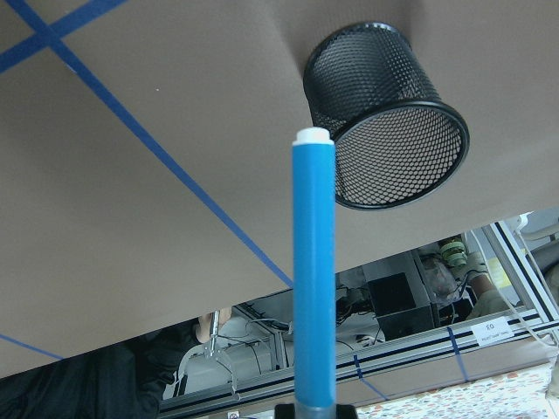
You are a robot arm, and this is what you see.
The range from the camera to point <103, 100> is 296 mm.
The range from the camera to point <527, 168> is 406 mm.
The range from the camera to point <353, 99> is 234 mm.
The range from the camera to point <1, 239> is 406 mm.
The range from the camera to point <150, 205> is 391 mm.
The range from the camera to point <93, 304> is 528 mm.
